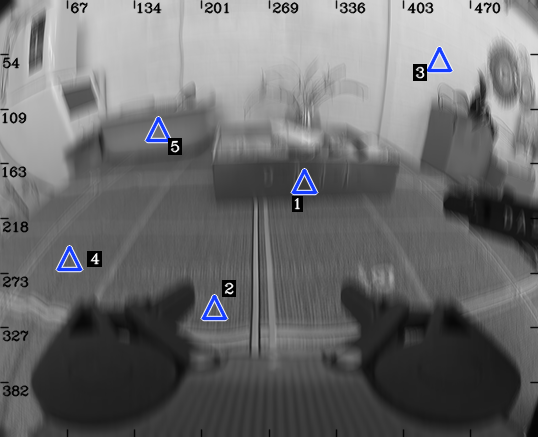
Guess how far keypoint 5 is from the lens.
I'd say 48.3 cm.

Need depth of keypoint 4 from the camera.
Looks like 21.9 cm.

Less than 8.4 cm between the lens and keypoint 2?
No.

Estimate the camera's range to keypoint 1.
33.3 cm, roughly.

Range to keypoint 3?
Depth: 61.4 cm.

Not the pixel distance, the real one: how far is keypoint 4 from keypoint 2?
Best guess: 20.0 cm.

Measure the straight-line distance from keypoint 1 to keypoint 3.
I'd say 82.0 cm.

